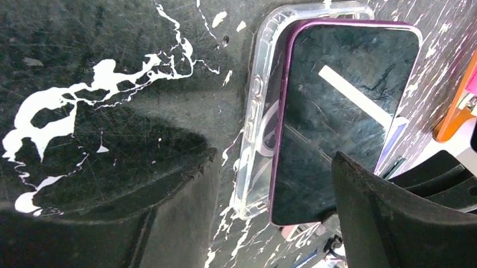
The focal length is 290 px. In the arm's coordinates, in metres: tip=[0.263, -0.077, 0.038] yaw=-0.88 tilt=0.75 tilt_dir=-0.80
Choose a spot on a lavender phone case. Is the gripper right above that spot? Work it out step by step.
Lavender phone case: at (305, 24)
Spot straight below the gripper: (246, 127)
Offset right in the picture ≈ 0.028 m
Offset up in the picture ≈ 0.056 m
Picture right, in the arm's axes = (cos(yaw), sin(yaw)) = (cos(-0.88), sin(-0.88)) = (0.637, -0.771)
Picture up, in the arm's axes = (-sin(yaw), cos(yaw)) = (0.771, 0.637)
Move = offset right × picture right + offset up × picture up = 0.028 × (0.637, -0.771) + 0.056 × (0.771, 0.637) = (0.061, 0.014) m
New position = tip + move = (0.263, -0.077) + (0.061, 0.014) = (0.324, -0.063) m
Distance to move = √(0.061² + 0.014²) = 0.063 m
Lined up (within 0.02 m)? 0.063 ≥ 0.02, so no
